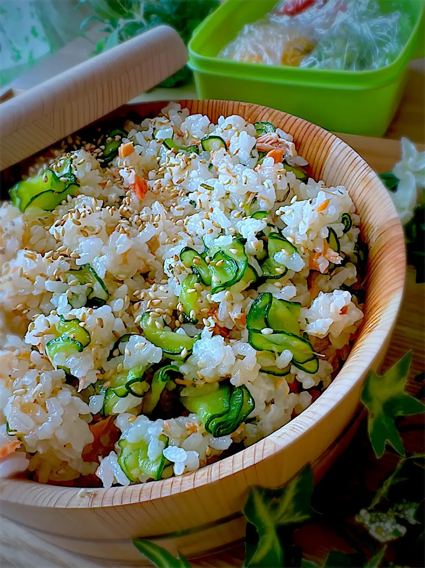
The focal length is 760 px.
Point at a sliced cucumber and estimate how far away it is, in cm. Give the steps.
Position in the image: (221, 407)
Edge pixels: (187, 409), (254, 406)
Size in the image = √((254 − 187)² + (409 − 406)²) = 67 px
Real size ≈ 2.7 cm
Depth = focal length × real size ÷ size in the image = 760 × 2.7 ÷ 67 = 30.6 cm
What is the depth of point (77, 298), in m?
0.349
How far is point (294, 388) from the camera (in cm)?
32.3
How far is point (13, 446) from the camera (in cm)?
30.2
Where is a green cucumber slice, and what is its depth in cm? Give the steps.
Position in the image: (282, 345)
Edge pixels: (248, 336), (316, 357)
Size in the image = √((316 − 248)² + (357 − 336)²) = 71 px
Real size ≈ 3.0 cm
Depth = focal length × real size ÷ size in the image = 760 × 3.0 ÷ 71 = 32.1 cm
